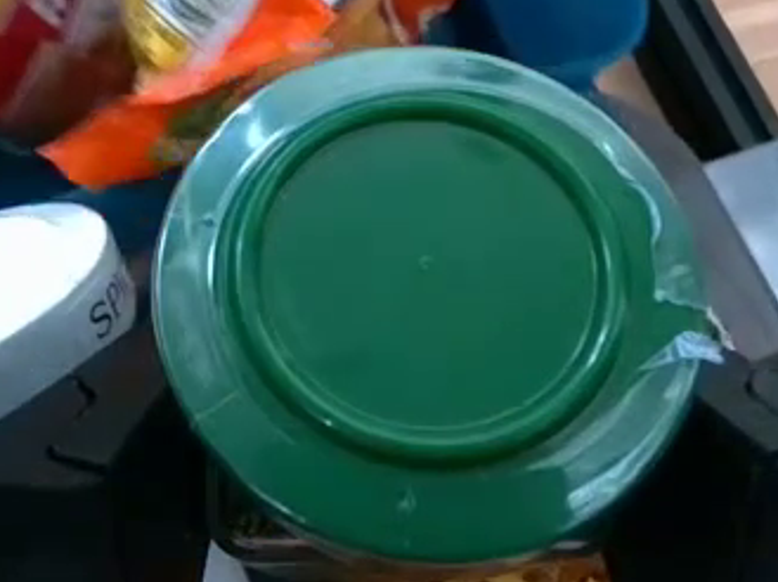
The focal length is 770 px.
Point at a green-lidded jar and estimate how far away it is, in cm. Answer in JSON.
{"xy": [422, 289], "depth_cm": 6.1}
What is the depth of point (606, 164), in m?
0.068
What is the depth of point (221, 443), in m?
0.060
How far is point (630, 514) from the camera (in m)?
0.087
